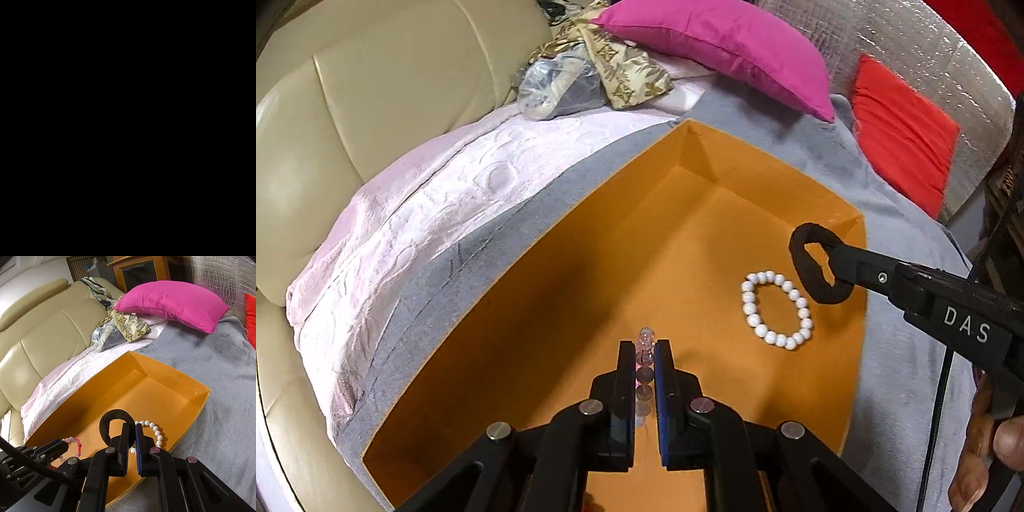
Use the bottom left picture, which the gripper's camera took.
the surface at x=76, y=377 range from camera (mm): 371
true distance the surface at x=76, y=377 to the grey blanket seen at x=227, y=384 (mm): 437
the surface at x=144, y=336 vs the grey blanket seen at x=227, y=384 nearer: grey blanket seen at x=227, y=384
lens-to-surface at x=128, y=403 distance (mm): 251
